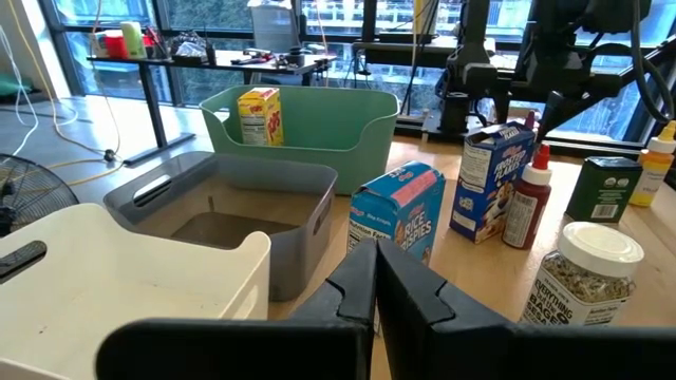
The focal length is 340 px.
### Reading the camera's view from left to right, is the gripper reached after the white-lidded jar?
no

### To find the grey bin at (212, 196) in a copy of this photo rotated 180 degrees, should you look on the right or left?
right

